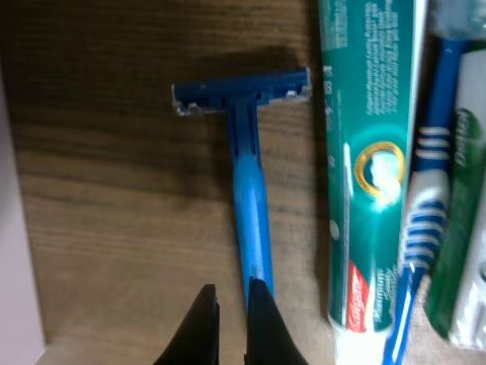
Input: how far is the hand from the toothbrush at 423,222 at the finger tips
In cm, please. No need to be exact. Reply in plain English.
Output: The toothbrush at 423,222 lies roughly 7 centimeters from the fingertips.
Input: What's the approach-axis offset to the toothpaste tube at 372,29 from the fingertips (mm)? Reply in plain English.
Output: In the gripper's forward direction, the gap from the tips to the toothpaste tube at 372,29 measures 27 millimeters.
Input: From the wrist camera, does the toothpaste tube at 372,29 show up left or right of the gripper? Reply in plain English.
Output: Measured against the claw, the toothpaste tube at 372,29 lies right.
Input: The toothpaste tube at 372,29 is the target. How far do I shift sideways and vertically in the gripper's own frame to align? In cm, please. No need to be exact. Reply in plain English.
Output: To center the toothpaste tube at 372,29 on the tool axis, the gripper moves 4 centimeters to the right and 7 centimeters up.
